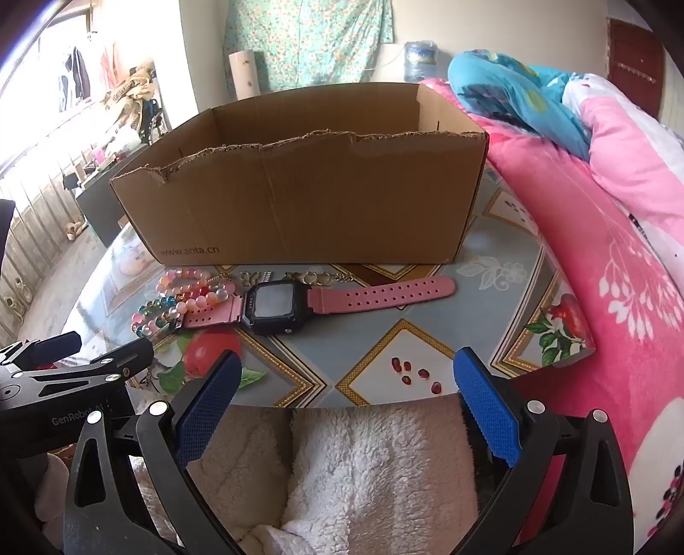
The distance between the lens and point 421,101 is 22 centimeters.
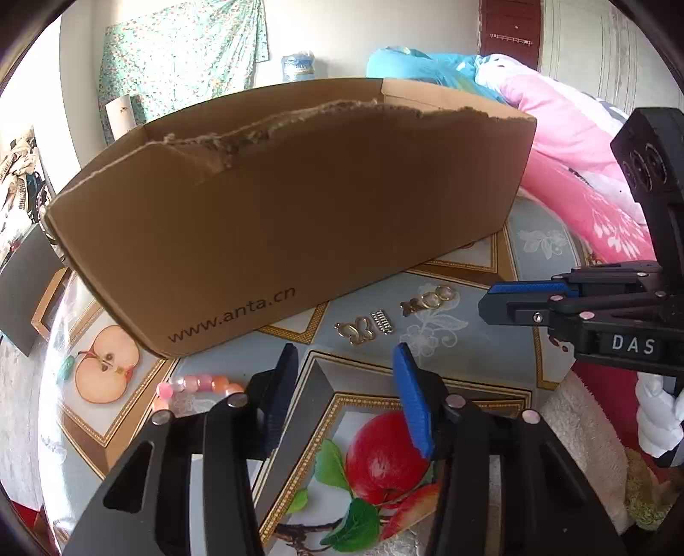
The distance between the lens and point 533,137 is 14 centimeters.
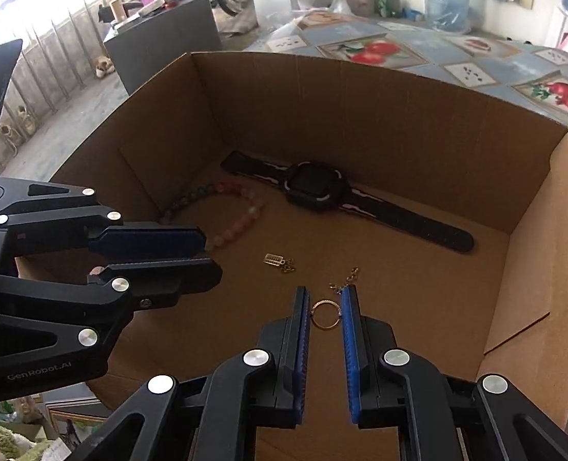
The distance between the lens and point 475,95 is 14 centimeters.
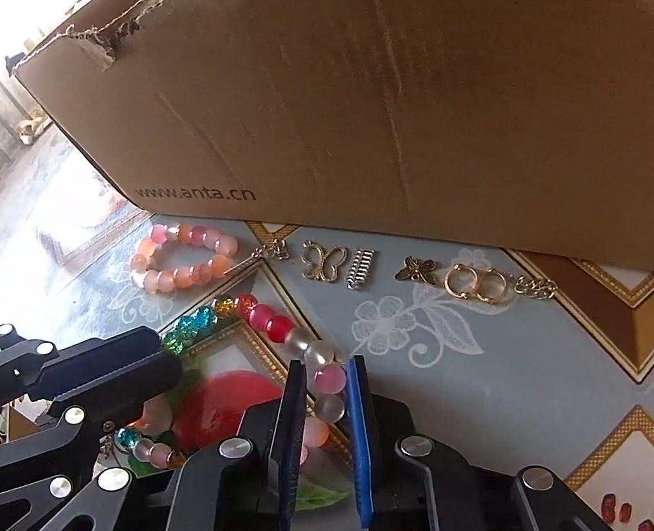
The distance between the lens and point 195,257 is 18 centimeters.
